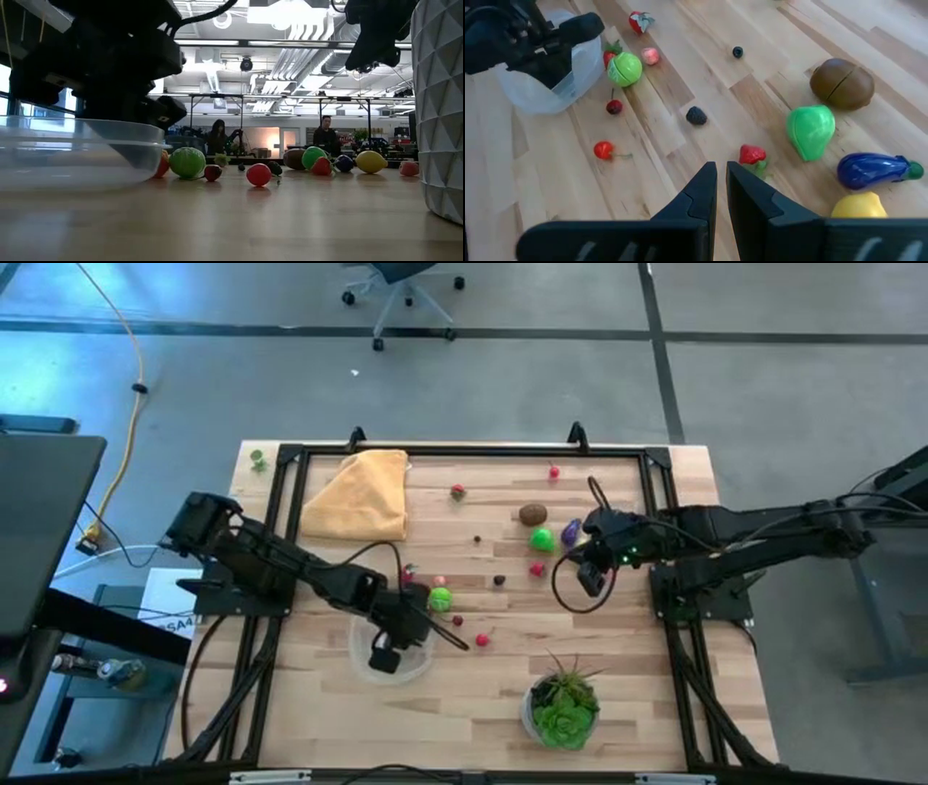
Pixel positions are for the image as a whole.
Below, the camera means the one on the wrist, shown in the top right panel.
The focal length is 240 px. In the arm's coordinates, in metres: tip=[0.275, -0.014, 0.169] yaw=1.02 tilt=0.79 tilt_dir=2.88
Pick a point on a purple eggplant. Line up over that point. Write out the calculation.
Purple eggplant: at (873, 169)
Spot straight below the gripper: (752, 205)
Error right in the picture ≈ 0.122 m
Error up in the picture ≈ 0.030 m
Picture right, in the arm's axes = (cos(yaw), sin(yaw)) = (cos(1.02), sin(1.02)) = (0.523, 0.852)
Picture up, in the arm's axes = (-sin(yaw), cos(yaw)) = (-0.852, 0.523)
Move = error right × picture right + error up × picture up = 0.122 × (0.523, 0.852) + 0.030 × (-0.852, 0.523) = (0.038, 0.120) m
Target = tip + move = (0.275, -0.014) + (0.038, 0.120) = (0.313, 0.106) m
Distance to move = √(0.038² + 0.120²) = 0.126 m
Lined up before the move (within 0.02 m)? 0.126 ≥ 0.02, so no
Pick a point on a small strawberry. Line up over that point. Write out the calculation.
Small strawberry: at (752, 154)
Spot straight below the gripper: (752, 205)
Error right in the picture ≈ 0.007 m
Error up in the picture ≈ 0.052 m
Picture right, in the arm's axes = (cos(yaw), sin(yaw)) = (cos(1.02), sin(1.02)) = (0.523, 0.852)
Picture up, in the arm's axes = (-sin(yaw), cos(yaw)) = (-0.852, 0.523)
Move = error right × picture right + error up × picture up = 0.007 × (0.523, 0.852) + 0.052 × (-0.852, 0.523) = (-0.041, 0.033) m
Target = tip + move = (0.275, -0.014) + (-0.041, 0.033) = (0.234, 0.019) m
Distance to move = √((-0.041)² + 0.033²) = 0.053 m
Lined up before the move (within 0.02 m)? 0.053 ≥ 0.02, so no
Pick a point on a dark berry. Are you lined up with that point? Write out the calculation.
Dark berry: at (696, 115)
Spot straight below the gripper: (752, 205)
Error right in the picture ≈ -0.062 m
Error up in the picture ≈ 0.112 m
Picture right, in the arm's axes = (cos(yaw), sin(yaw)) = (cos(1.02), sin(1.02)) = (0.523, 0.852)
Picture up, in the arm's axes = (-sin(yaw), cos(yaw)) = (-0.852, 0.523)
Move = error right × picture right + error up × picture up = -0.062 × (0.523, 0.852) + 0.112 × (-0.852, 0.523) = (-0.128, 0.006) m
Target = tip + move = (0.275, -0.014) + (-0.128, 0.006) = (0.147, -0.008) m
Distance to move = √((-0.128)² + 0.006²) = 0.128 m
Lined up (within 0.02 m)? 0.128 ≥ 0.02, so no
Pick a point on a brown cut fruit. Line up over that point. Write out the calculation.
Brown cut fruit: at (842, 83)
Spot straight below the gripper: (752, 205)
Error right in the picture ≈ 0.108 m
Error up in the picture ≈ 0.119 m
Picture right, in the arm's axes = (cos(yaw), sin(yaw)) = (cos(1.02), sin(1.02)) = (0.523, 0.852)
Picture up, in the arm's axes = (-sin(yaw), cos(yaw)) = (-0.852, 0.523)
Move = error right × picture right + error up × picture up = 0.108 × (0.523, 0.852) + 0.119 × (-0.852, 0.523) = (-0.045, 0.154) m
Target = tip + move = (0.275, -0.014) + (-0.045, 0.154) = (0.230, 0.140) m
Distance to move = √((-0.045)² + 0.154²) = 0.160 m
Lined up before the move (within 0.02 m)? 0.160 ≥ 0.02, so no
